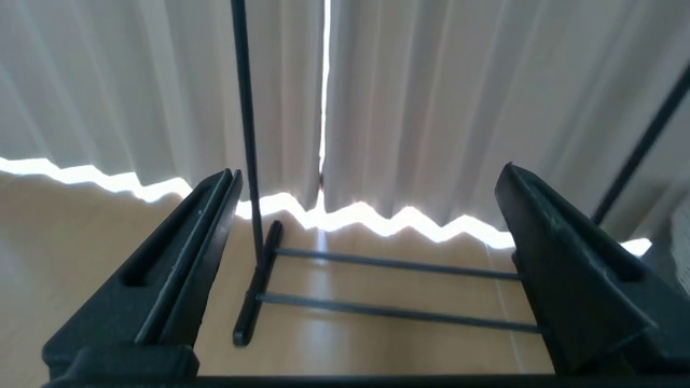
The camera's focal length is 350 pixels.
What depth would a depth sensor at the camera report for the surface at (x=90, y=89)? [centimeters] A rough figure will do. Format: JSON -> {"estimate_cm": 103}
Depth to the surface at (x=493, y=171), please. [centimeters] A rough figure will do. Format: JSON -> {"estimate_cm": 98}
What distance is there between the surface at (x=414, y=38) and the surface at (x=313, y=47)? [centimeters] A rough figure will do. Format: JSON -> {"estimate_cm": 24}
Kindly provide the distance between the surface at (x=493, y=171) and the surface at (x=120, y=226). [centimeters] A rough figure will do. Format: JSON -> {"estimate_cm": 110}
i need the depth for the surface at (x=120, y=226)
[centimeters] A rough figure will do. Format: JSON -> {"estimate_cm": 106}
